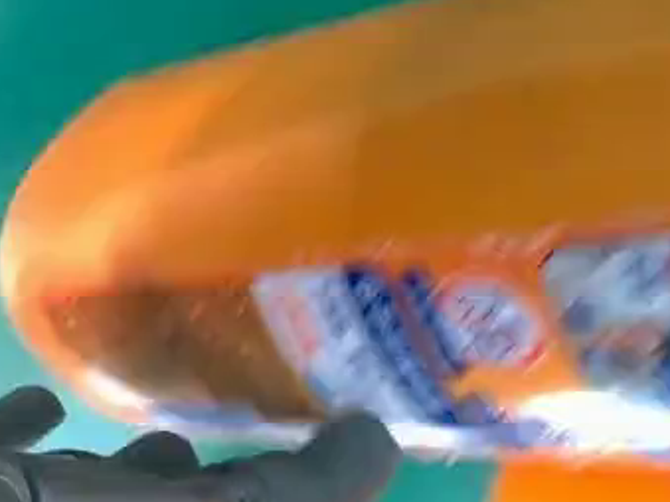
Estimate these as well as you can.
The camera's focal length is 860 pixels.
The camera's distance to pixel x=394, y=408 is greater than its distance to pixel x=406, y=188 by 2.7 centimeters.
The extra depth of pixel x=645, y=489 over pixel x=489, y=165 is 7.7 centimeters.
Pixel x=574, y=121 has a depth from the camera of 10.6 centimeters.
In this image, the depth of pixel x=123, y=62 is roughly 21.2 centimeters.
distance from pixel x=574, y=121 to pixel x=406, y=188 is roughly 2.3 centimeters
